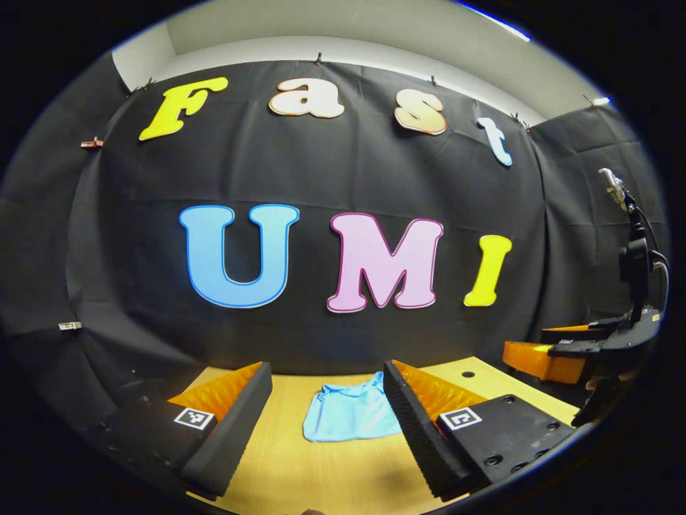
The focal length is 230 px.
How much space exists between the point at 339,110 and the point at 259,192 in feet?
1.34

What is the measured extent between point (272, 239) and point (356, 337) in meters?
0.41

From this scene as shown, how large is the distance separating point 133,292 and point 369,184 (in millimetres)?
827

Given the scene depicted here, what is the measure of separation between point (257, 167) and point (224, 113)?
0.922 ft

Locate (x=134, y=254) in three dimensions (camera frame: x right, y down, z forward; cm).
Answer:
(-63.2, -1.7, 48.1)

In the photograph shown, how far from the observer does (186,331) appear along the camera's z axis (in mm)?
557

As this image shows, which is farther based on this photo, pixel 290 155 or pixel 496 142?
pixel 496 142

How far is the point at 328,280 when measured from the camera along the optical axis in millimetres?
618

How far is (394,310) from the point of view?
2.190 feet

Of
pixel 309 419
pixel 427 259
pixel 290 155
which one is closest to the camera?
pixel 309 419

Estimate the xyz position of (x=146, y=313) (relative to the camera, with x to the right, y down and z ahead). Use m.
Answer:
(-0.621, 0.200, 0.504)

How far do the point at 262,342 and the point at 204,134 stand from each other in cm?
76.0

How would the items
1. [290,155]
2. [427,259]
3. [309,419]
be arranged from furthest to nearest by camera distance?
[427,259] > [290,155] > [309,419]

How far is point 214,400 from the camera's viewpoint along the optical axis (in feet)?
0.25

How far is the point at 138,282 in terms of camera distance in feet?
1.61

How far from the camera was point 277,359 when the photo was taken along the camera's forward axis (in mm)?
652

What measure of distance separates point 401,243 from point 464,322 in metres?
0.43

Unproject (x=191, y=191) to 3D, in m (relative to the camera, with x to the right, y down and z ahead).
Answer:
(-0.416, -0.214, 0.512)

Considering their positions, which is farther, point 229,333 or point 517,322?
point 517,322

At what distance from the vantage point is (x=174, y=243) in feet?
1.67

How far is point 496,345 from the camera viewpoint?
760mm

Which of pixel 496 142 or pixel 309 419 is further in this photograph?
pixel 496 142

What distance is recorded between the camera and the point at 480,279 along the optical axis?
71.2cm
